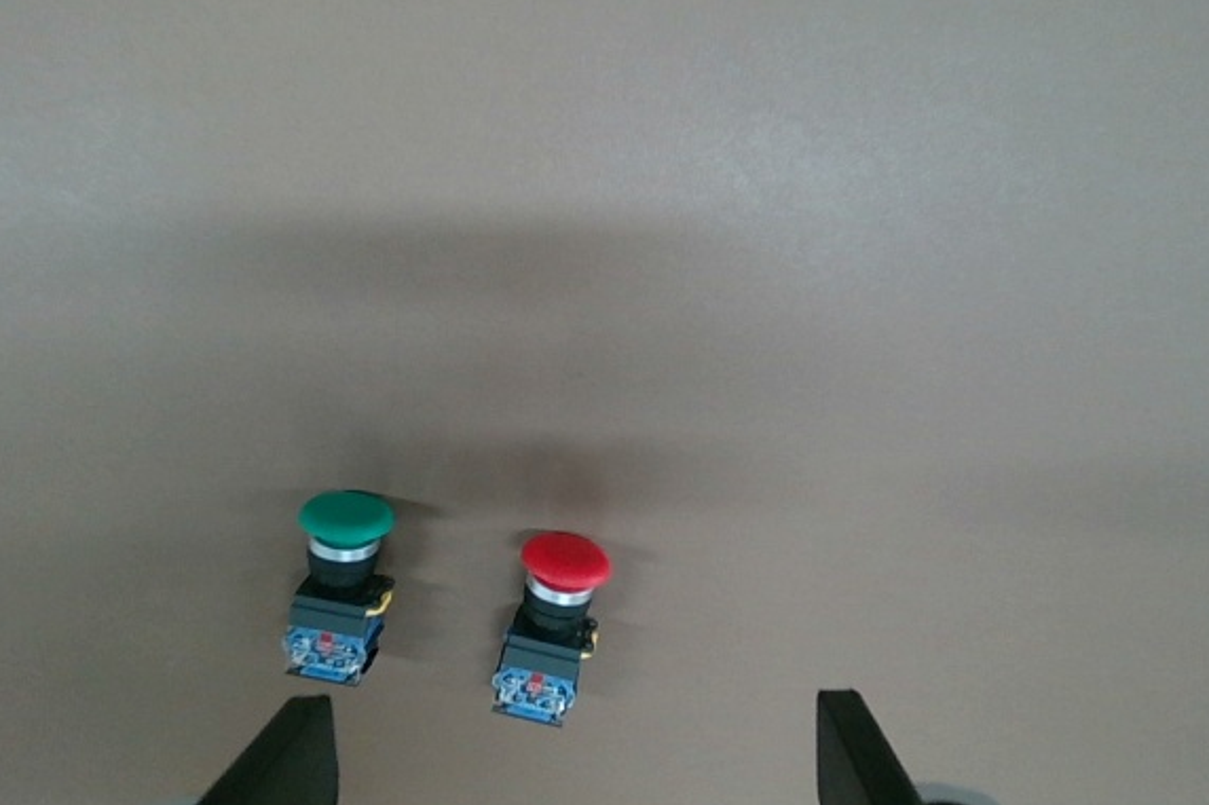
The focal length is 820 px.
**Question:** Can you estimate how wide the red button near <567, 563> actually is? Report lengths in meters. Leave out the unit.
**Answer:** 0.038

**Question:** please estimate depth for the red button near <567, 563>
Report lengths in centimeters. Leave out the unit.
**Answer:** 34.6

